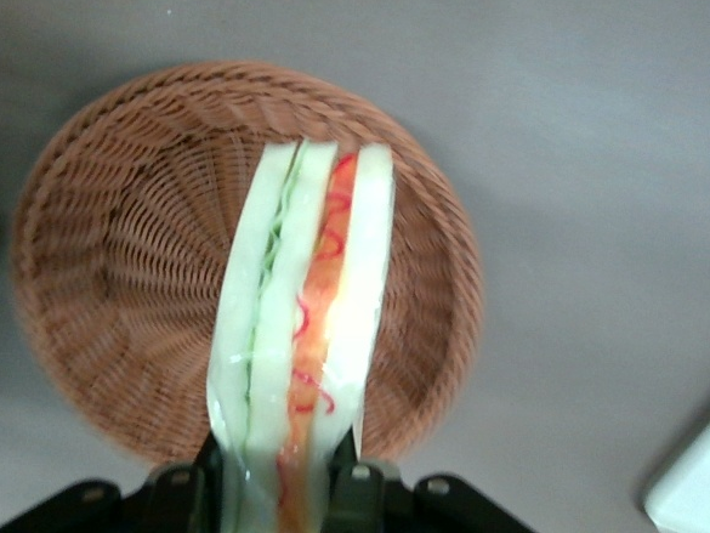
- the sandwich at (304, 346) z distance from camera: 131 millimeters
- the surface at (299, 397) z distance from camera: 127 millimeters
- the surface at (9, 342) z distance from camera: 365 millimeters
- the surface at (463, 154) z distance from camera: 310 millimeters
